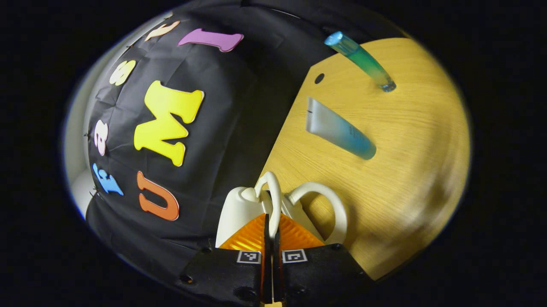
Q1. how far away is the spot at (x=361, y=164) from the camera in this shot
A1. That's 163 millimeters.

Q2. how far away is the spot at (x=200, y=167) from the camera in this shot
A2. That's 434 millimeters.

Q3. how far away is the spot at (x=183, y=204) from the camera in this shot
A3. That's 456 millimeters.

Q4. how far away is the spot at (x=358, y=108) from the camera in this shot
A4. That's 195 millimeters.

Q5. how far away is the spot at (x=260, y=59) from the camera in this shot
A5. That's 367 millimeters.

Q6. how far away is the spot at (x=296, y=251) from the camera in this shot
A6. That's 62 millimeters.

